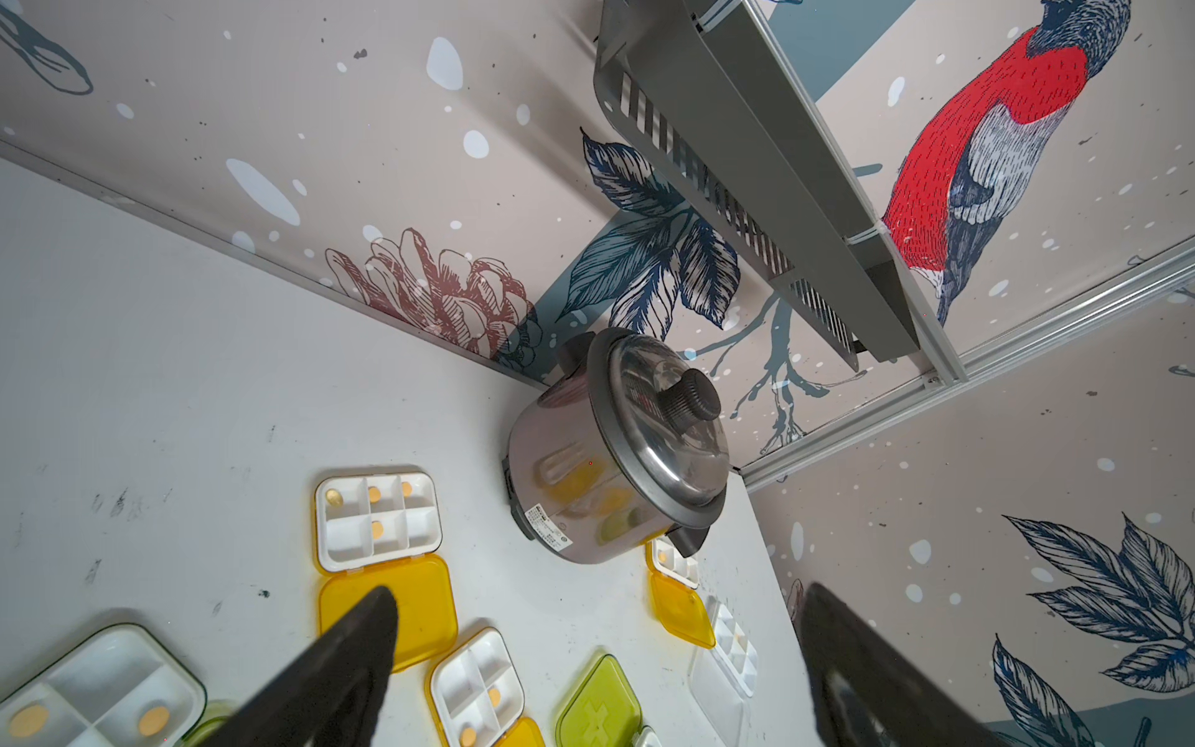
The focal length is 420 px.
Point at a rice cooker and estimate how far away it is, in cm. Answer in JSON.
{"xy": [616, 465], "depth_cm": 34.8}
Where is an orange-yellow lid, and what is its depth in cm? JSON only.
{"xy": [417, 582], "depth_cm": 34.8}
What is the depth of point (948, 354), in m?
0.632
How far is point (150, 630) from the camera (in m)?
0.239
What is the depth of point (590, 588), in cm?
47.1
